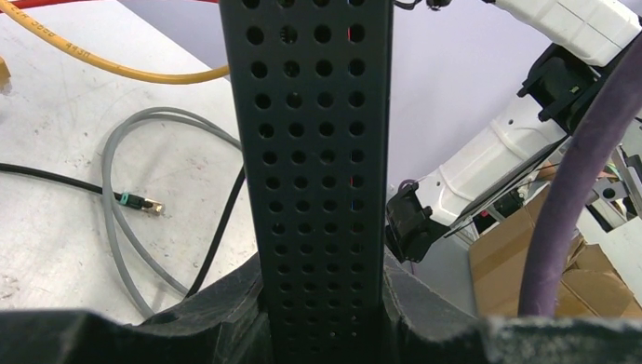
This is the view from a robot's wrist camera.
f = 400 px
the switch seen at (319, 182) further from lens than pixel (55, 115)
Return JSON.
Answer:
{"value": false}
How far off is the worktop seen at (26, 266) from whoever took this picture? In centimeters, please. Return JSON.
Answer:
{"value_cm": 32.3}
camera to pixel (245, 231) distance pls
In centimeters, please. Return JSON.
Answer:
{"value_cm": 50.9}
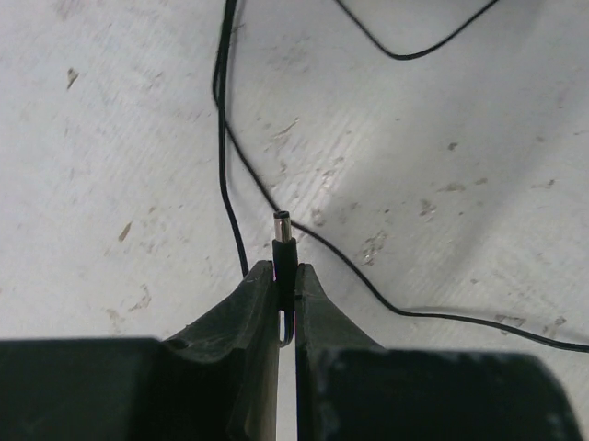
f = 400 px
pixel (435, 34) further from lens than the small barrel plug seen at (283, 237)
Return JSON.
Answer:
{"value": true}
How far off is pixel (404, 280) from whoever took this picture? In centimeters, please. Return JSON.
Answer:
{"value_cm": 20.7}
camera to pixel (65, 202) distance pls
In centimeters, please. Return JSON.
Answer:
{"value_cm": 23.6}
